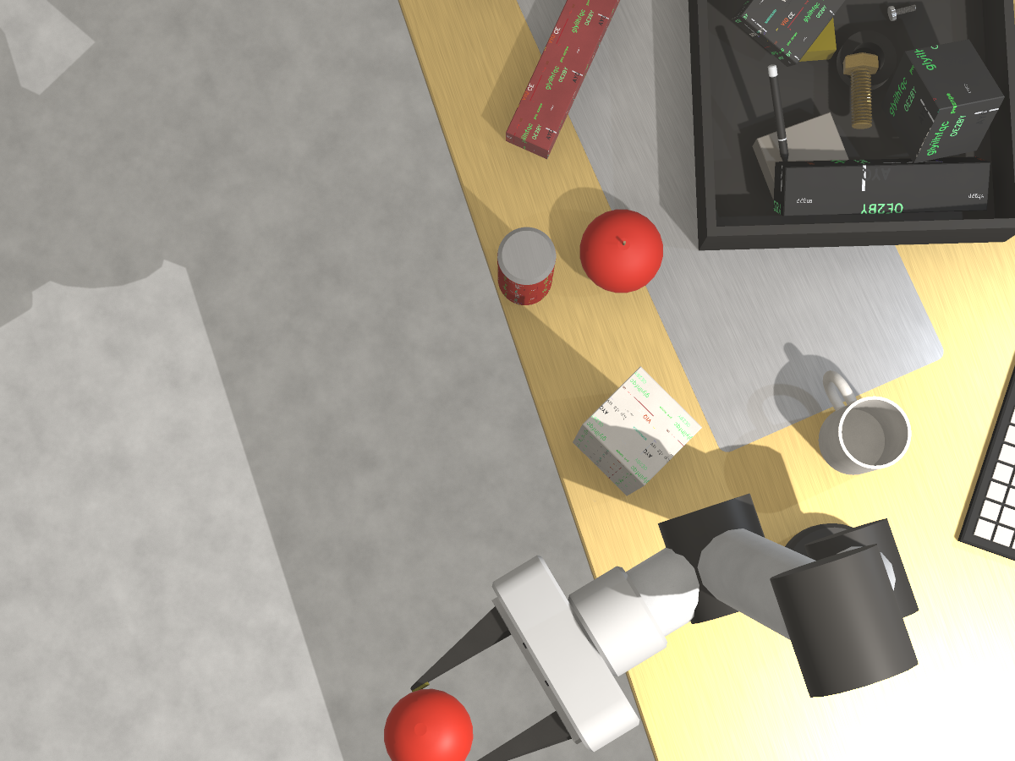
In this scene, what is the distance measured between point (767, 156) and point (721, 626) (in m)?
0.453

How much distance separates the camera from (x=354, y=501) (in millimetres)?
2625

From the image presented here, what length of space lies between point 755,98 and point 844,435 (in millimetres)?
343

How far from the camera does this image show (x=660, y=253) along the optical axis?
1.684 meters

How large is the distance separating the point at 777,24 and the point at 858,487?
1.476 feet

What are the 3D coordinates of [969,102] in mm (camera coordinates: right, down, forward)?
(424, -255, 1631)

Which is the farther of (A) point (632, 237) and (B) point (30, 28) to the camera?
(B) point (30, 28)

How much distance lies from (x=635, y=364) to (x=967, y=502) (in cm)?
34.6

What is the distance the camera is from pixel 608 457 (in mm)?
1550

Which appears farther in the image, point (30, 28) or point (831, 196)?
point (30, 28)

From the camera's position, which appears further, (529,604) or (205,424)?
(205,424)

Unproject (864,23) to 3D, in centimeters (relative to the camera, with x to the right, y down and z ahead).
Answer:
(35.3, -35.4, 176.1)

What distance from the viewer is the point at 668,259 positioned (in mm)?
1738

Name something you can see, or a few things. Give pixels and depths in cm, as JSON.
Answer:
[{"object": "box", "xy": [880, 186], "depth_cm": 168.4}]

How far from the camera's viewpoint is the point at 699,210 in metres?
1.725

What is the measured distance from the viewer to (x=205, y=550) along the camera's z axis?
261.7cm

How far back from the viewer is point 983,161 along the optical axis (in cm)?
170.0

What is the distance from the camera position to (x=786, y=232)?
1665 millimetres
